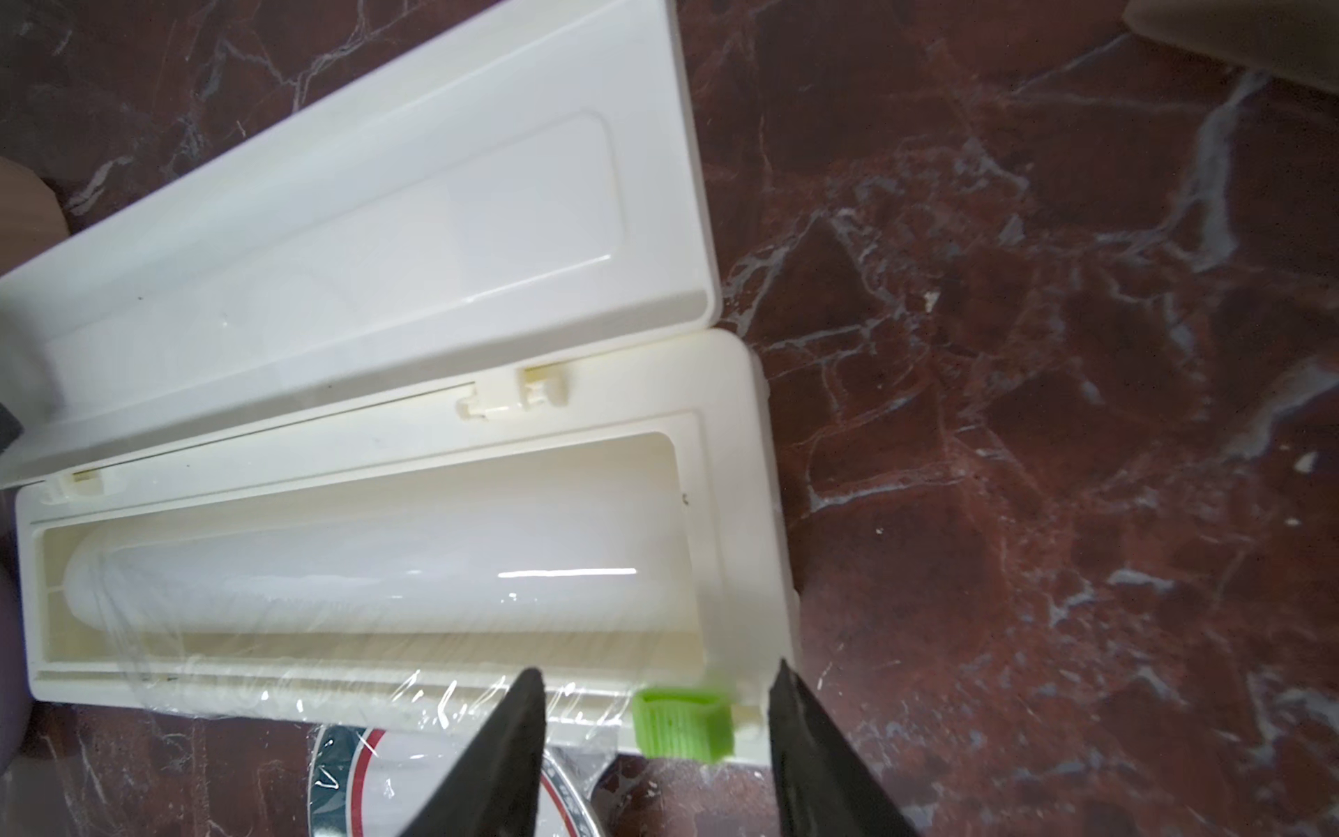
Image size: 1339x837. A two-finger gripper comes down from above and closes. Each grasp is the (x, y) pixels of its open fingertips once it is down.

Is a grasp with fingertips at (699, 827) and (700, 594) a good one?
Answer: Yes

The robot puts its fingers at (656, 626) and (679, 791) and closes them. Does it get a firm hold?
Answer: Yes

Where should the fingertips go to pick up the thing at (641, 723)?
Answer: [[637, 630], [664, 792]]

